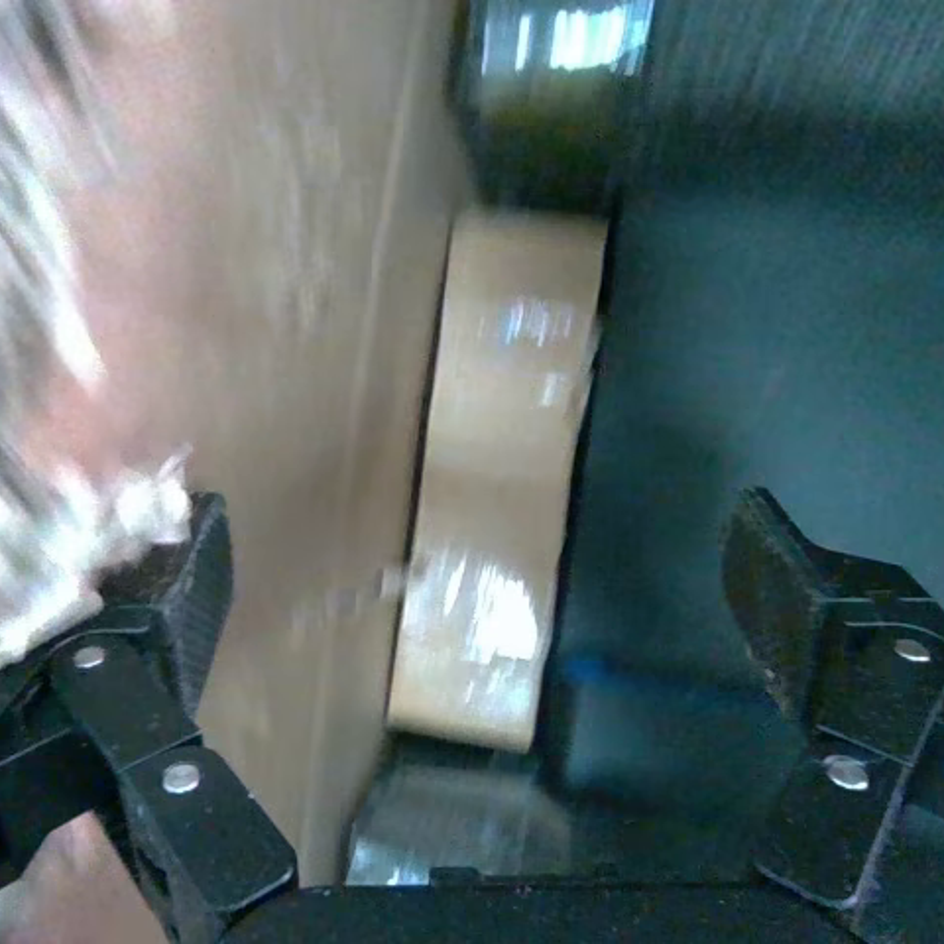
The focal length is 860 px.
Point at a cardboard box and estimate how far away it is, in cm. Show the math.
Pixel: (498, 492)
Edges: (461, 743), (534, 213)
Span in the image = √((534 - 461)² + (743 - 213)²) = 535 px
Real span ≈ 18.9 cm
Depth = focal length · real span / span in the image = 860 · 18.9 / 535 = 30.4 cm
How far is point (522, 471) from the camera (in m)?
0.298
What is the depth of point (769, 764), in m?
0.297
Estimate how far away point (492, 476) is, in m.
0.299
